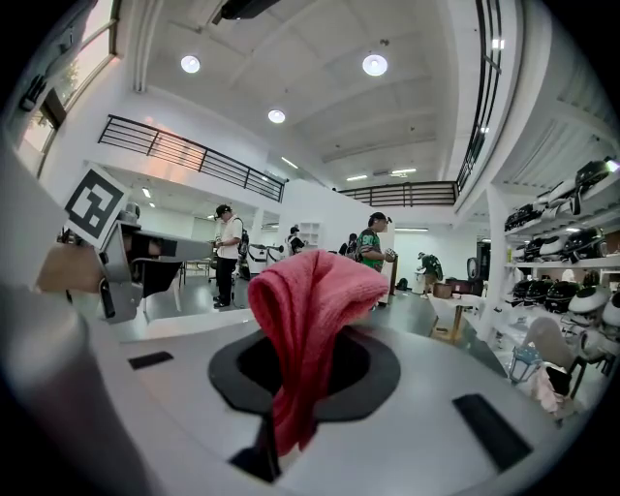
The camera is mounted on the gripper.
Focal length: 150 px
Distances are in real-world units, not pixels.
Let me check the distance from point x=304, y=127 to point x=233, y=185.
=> approx 3.83 m
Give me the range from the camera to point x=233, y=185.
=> Point x=233, y=185 sits about 4.09 m away.
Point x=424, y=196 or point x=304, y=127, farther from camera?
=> Point x=304, y=127, it's more distant.
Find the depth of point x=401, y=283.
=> Close to 4.67 m.
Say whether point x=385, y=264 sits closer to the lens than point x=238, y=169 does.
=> Yep
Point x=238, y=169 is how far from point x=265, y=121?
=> My estimate is 2.07 m.
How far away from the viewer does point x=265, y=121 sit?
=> It's about 4.23 m away.
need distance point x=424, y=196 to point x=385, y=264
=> I get 2.94 m.
